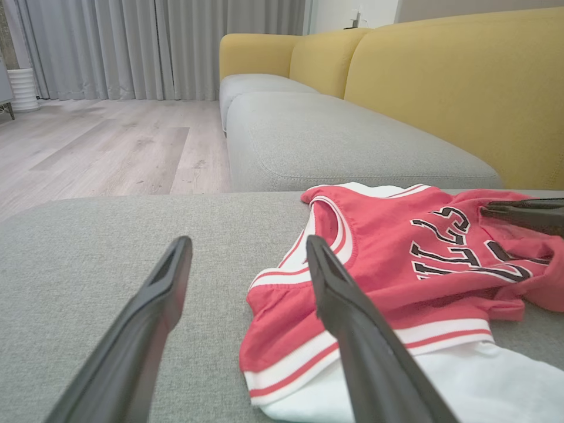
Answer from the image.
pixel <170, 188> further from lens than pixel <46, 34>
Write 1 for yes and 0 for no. 0
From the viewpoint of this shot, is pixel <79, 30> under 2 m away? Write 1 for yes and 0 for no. 0
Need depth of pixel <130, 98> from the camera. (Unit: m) 3.21
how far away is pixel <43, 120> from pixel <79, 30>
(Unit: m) 1.33
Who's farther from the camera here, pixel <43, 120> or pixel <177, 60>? pixel <177, 60>
